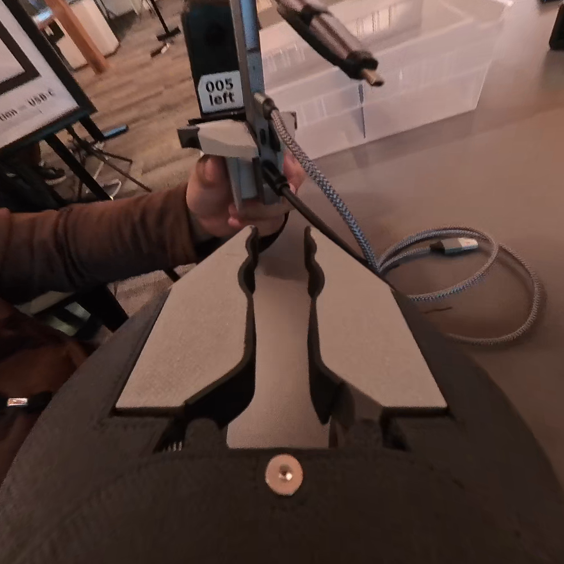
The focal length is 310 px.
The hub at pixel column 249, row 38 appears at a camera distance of 139 millimetres.
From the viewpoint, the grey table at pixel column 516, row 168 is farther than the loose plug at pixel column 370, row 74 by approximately 202 millimetres.
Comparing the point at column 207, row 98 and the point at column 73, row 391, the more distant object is the point at column 207, row 98.
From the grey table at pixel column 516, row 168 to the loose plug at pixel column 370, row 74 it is 288 millimetres.
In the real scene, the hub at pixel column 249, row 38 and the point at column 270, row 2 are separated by 1099 millimetres, point to point.
